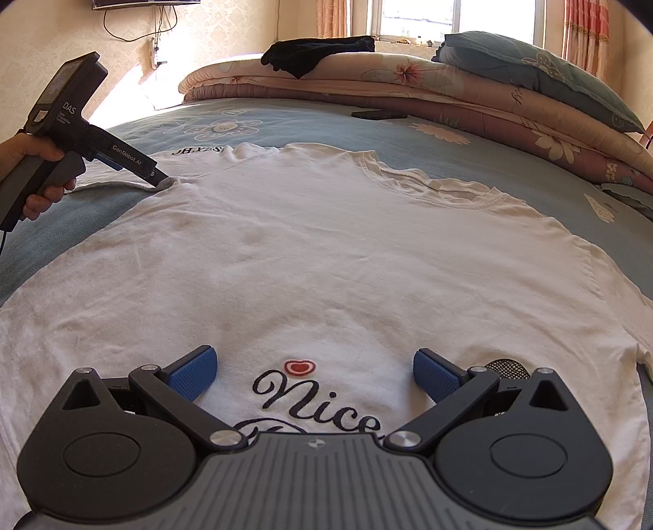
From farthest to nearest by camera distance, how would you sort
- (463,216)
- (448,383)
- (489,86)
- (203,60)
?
(203,60)
(489,86)
(463,216)
(448,383)

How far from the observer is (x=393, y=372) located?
5.61 inches

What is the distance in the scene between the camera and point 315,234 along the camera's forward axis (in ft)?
0.780

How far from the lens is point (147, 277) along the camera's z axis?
19.0 centimetres

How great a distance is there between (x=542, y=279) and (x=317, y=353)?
19.7 cm

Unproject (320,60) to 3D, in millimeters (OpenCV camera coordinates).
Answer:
(13, -713, 800)

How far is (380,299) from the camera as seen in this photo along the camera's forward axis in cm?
18.3

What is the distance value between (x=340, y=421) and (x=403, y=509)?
86mm

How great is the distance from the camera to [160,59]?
4.182 ft

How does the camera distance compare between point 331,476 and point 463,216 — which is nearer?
point 331,476

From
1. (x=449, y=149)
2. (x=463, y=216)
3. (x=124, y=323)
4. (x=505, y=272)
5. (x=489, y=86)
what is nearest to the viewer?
(x=124, y=323)

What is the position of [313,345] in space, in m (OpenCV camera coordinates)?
(-0.001, 0.034, 0.154)

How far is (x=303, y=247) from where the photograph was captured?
223 millimetres

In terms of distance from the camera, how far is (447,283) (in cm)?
19.7

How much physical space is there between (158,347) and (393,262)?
164mm

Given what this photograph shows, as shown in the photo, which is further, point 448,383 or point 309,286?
point 309,286

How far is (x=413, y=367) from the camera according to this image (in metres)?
0.139

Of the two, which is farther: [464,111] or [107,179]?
[464,111]

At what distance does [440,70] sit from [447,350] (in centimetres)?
86.9

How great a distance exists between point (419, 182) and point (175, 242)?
277 millimetres

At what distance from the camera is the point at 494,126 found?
26.21 inches

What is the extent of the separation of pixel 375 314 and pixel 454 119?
81.3cm

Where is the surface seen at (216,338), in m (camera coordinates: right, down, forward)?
(-0.054, 0.031, 0.156)
